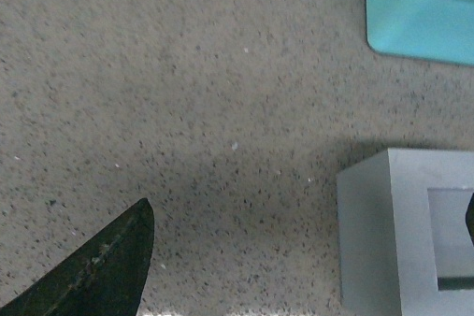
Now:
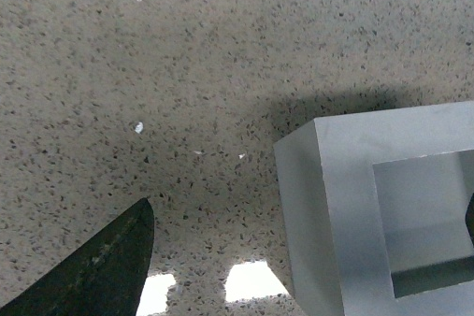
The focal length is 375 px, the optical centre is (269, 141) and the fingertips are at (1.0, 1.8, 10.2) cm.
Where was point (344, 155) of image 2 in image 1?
[407, 178]
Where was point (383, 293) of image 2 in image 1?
[430, 285]
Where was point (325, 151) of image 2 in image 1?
[394, 173]
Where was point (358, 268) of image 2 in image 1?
[412, 262]
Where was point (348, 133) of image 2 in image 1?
[411, 162]
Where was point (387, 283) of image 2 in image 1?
[433, 278]
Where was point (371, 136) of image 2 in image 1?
[427, 168]
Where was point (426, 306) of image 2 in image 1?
[462, 301]
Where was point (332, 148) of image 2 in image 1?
[399, 171]
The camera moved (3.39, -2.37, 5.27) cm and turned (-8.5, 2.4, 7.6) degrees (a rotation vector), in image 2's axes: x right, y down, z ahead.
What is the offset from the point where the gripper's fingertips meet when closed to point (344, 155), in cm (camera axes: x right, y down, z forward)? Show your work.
Match in image 1: (407, 178)
Lens distortion: small
With the camera's turn undone = (407, 178) rotated by (8.5, -2.4, -7.6) degrees = (389, 105)
Disparity in y = 105 - 155 = -50 px
Pixels from centre = 105 - 141 = -36 px
Depth = (focal length · move down - pixels from centre · move ahead) / disparity = (375 · (-2.37) - (-36) · 5.27) / (-50) = (-888.75 - (-189.72)) / (-50) = -699.03 / (-50) = 14.0 cm
Right of the camera = (x - centre x) · depth / focal length = (344 - 269) · 14.0 / 375 = 2.8 cm
Down from the camera = (y - centre y) · depth / focal length = (155 - 141) · 14.0 / 375 = 0.5 cm
From the fingertips = (right, down, depth) - fingertips = (2.8, 0.5, 14.0) - (1.0, 1.8, 10.2) = (1.8, -1.3, 3.8) cm
Between the fingers? no
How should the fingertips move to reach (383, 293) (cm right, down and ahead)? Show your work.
Match in image 1: (430, 285)
Lens distortion: small
With the camera's turn undone = (430, 285) rotated by (8.5, -2.4, -7.6) degrees = (419, 203)
Disparity in y = 203 - 293 = -90 px
Pixels from centre = 203 - 141 = 62 px
Depth = (focal length · move down - pixels from centre · move ahead) / disparity = (375 · (-2.37) - 62 · 5.27) / (-90) = (-888.75 - 326.74) / (-90) = -1215.49 / (-90) = 13.5 cm
Right of the camera = (x - centre x) · depth / focal length = (383 - 269) · 13.5 / 375 = 4.1 cm
Down from the camera = (y - centre y) · depth / focal length = (293 - 141) · 13.5 / 375 = 5.5 cm
From the fingertips = (right, down, depth) - fingertips = (4.1, 5.5, 13.5) - (1.0, 1.8, 10.2) = (3.1, 3.7, 3.3) cm
Between the fingers? no
